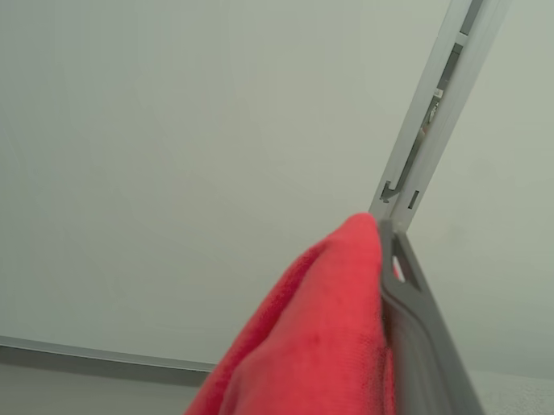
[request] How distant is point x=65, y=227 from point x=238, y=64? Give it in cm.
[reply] around 35.3cm
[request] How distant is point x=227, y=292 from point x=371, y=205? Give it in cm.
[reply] around 28.6cm
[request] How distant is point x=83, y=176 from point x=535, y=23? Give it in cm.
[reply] around 70.0cm
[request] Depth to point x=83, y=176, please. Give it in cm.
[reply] around 62.3cm
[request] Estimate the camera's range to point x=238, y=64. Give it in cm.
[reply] around 56.0cm
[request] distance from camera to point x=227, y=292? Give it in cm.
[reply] around 70.6cm
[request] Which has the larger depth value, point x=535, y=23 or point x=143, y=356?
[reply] point x=143, y=356
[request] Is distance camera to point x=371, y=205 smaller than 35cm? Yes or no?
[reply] no
